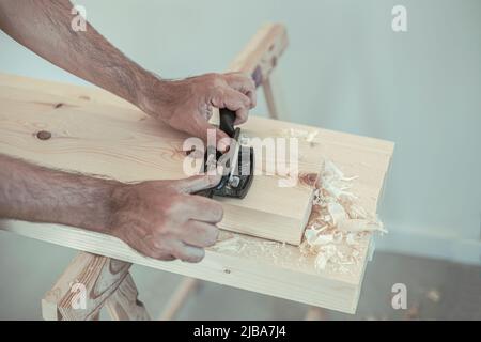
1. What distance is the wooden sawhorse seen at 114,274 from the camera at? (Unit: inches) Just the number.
32.9
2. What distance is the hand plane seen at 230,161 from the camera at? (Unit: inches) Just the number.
31.5
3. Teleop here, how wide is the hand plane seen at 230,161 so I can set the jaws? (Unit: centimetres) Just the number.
4.6
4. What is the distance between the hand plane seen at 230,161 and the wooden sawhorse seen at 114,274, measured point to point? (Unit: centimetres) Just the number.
15.7
